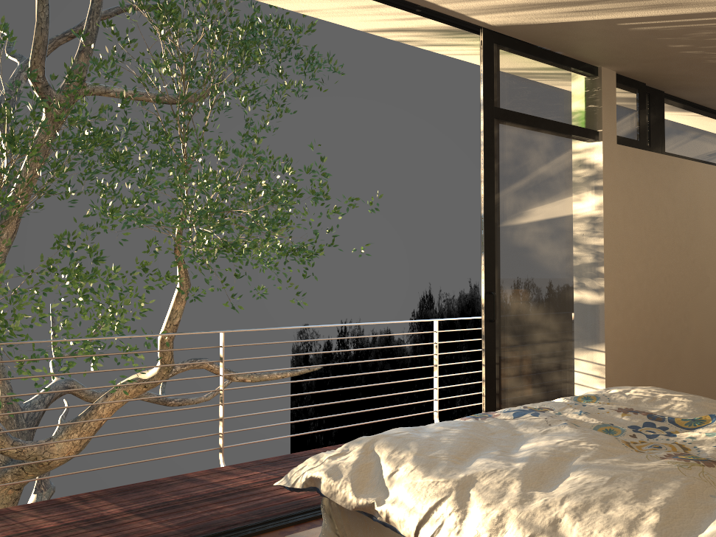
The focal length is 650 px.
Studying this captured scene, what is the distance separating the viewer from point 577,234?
4072mm

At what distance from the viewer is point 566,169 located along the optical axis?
13.2 ft

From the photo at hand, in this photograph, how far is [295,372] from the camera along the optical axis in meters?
11.5

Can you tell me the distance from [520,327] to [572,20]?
170cm

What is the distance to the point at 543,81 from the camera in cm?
390

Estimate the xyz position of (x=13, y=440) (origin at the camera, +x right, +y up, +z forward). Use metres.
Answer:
(-4.56, -2.29, 9.03)

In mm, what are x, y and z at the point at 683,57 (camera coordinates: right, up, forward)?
(1937, 1254, 3744)

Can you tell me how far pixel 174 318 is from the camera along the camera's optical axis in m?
8.78

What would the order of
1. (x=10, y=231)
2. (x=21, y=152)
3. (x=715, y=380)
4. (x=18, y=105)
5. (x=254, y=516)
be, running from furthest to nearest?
(x=10, y=231)
(x=18, y=105)
(x=21, y=152)
(x=715, y=380)
(x=254, y=516)

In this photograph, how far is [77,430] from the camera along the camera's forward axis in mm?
9652

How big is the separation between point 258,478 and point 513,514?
7.66 ft

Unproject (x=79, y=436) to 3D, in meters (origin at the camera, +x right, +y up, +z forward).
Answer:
(-3.98, -2.40, 9.67)

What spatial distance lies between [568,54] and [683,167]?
1.52m

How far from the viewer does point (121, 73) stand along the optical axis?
21.7 ft

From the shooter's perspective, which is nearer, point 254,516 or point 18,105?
point 254,516

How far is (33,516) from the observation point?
304 cm

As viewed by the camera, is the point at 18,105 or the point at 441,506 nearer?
the point at 441,506

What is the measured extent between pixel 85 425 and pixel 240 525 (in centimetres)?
768

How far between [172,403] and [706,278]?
1077 centimetres

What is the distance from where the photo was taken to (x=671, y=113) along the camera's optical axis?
191 inches

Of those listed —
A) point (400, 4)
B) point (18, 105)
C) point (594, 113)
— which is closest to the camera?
point (400, 4)

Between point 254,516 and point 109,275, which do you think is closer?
point 254,516

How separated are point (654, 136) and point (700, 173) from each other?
60 centimetres
